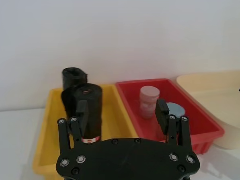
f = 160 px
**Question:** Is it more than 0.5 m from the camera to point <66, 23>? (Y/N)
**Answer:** N

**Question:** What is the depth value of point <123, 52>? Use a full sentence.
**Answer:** Along the camera's viewing axis, point <123, 52> is 0.434 m out.

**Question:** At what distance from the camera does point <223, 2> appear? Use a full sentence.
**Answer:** Point <223, 2> is at a depth of 0.452 m.

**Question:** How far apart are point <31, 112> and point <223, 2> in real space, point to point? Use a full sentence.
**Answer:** Point <31, 112> and point <223, 2> sit about 0.638 m from each other.

